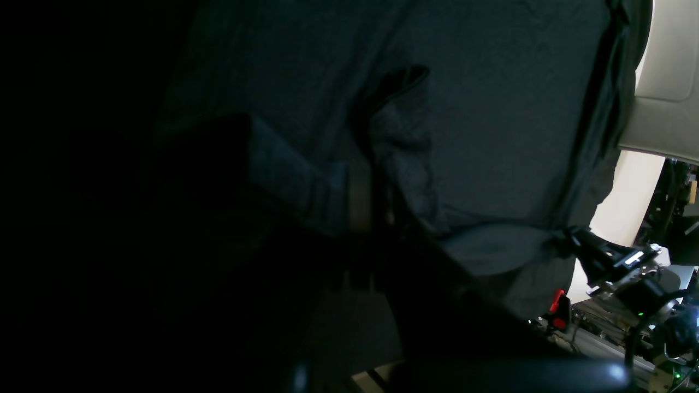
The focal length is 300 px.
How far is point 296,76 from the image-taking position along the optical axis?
0.483 feet

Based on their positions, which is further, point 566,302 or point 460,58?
point 566,302

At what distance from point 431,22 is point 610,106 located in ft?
1.48

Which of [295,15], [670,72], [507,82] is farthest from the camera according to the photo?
[670,72]

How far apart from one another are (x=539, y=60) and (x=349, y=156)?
0.25 m

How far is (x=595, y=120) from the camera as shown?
44.6 cm

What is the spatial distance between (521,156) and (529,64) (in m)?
0.10

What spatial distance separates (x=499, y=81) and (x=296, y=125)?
204 millimetres

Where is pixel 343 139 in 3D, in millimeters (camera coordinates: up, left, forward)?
(35, 7, 174)

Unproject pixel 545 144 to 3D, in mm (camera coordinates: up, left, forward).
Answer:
(68, -233, 362)

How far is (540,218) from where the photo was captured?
1.368 ft

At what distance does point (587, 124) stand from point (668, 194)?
1063 millimetres

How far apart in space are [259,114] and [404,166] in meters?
0.11

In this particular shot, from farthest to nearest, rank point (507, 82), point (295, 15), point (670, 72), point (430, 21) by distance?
point (670, 72) → point (507, 82) → point (430, 21) → point (295, 15)

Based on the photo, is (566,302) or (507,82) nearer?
(507,82)

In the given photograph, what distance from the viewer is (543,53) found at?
0.30 m

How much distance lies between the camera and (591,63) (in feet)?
1.23

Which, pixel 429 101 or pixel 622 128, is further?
pixel 622 128

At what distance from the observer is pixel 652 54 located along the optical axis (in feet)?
1.76

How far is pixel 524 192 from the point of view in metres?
0.36

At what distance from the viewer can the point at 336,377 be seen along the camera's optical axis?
236 mm

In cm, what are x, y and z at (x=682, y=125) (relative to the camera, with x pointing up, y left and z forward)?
(13.1, -58.0, 51.4)

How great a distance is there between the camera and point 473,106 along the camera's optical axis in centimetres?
25.0
